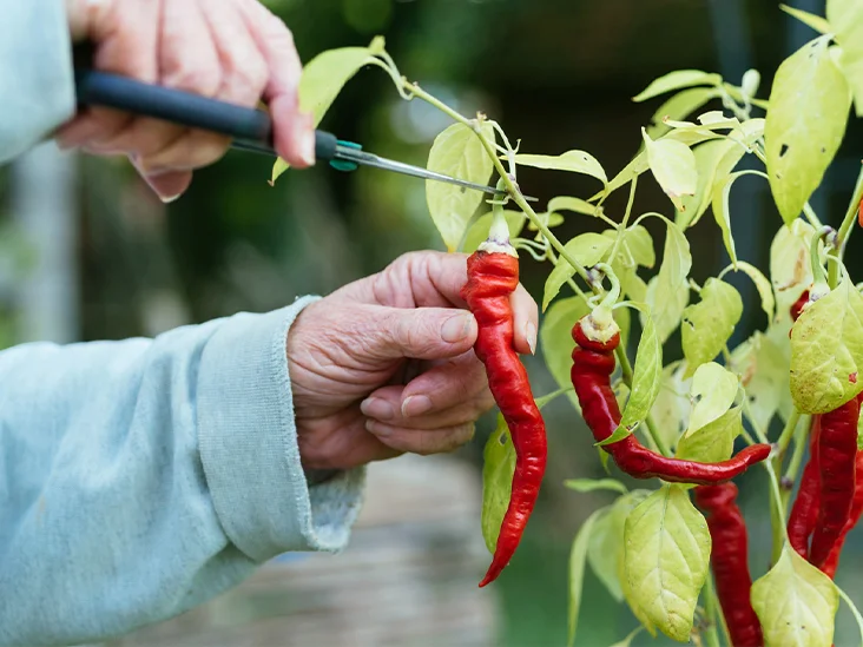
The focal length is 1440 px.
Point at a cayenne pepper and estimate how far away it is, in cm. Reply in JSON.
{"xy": [507, 378], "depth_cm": 55.4}
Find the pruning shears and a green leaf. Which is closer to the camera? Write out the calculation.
Pruning shears: at (234, 123), depth ~ 53.3 cm
Green leaf: at (804, 125), depth ~ 47.0 cm
Comparison: 47.0 < 53.3
Answer: green leaf
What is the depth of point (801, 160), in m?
0.47
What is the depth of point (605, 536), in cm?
65.2
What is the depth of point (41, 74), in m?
0.52
